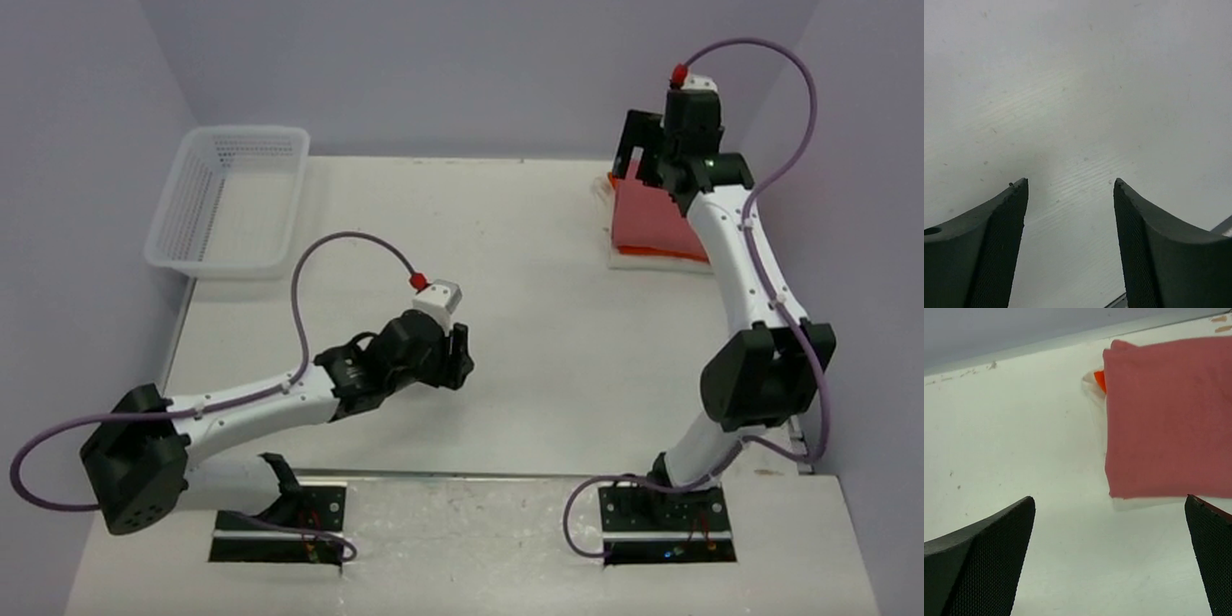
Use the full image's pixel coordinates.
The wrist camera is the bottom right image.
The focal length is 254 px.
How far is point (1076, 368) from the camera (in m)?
0.43
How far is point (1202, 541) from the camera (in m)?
0.12
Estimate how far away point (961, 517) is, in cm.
41.4
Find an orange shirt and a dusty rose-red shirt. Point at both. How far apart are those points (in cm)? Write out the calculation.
Orange shirt: pixel (1100, 380), depth ≈ 36.8 cm
Dusty rose-red shirt: pixel (1197, 417), depth ≈ 34.0 cm
Offset across the image ≈ 14.5 cm
Depth offset = 36.8 − 34.0 = 2.8 cm
Distance = √(offset across the image² + depth offset²) = √(14.5² + 2.8²) = 14.8 cm
